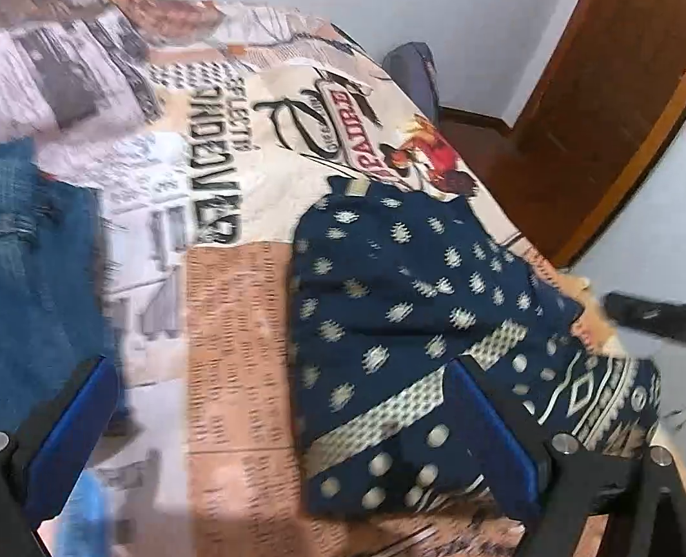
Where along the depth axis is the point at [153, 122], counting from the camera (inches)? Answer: 15.7 in
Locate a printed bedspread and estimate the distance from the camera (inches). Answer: [228, 348], 9.6 in
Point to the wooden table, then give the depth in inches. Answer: I don't see the wooden table anywhere in the frame.
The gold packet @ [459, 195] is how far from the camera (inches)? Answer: I don't see a gold packet.
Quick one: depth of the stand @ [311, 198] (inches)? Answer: I can't spot any stand.
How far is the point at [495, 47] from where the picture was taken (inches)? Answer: 64.5 in
